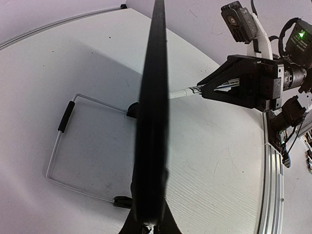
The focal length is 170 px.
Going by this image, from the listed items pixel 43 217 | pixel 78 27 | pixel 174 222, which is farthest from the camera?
pixel 78 27

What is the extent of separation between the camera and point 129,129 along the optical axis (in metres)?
0.281

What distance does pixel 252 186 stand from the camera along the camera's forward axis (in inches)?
12.39

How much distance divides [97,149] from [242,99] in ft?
0.714

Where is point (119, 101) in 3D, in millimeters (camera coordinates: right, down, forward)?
(-60, -23, 307)

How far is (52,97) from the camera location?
0.830ft

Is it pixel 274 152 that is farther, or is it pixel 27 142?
pixel 274 152

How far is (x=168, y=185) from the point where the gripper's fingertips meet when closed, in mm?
168

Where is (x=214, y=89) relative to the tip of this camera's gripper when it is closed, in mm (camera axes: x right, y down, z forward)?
(78, -83, 102)

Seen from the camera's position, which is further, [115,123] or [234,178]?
[234,178]

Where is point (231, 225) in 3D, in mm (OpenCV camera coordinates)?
(151, 209, 239)

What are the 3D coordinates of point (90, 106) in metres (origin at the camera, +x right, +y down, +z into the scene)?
(-0.107, -0.012, 0.275)

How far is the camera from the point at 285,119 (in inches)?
16.98

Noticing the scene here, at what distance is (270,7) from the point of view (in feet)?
1.342

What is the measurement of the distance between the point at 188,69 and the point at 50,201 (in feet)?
1.538

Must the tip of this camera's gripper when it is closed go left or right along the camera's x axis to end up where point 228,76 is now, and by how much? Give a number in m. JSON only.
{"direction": "right", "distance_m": 0.095}

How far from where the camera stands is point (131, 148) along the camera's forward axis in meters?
0.261

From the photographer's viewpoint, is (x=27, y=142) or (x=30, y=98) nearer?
(x=27, y=142)

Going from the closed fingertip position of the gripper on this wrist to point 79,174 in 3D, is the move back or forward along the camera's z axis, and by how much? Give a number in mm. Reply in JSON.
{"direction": "forward", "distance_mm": 112}

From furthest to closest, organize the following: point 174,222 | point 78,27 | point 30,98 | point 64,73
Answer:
point 78,27 → point 64,73 → point 30,98 → point 174,222

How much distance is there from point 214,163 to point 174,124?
11.7 cm

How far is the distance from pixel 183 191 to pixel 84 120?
201 millimetres

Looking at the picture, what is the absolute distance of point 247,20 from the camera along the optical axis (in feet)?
0.527

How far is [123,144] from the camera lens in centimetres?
26.0

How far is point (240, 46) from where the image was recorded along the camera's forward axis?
54.8 cm

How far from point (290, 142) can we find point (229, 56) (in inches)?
22.16

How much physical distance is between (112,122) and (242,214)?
31.6 cm
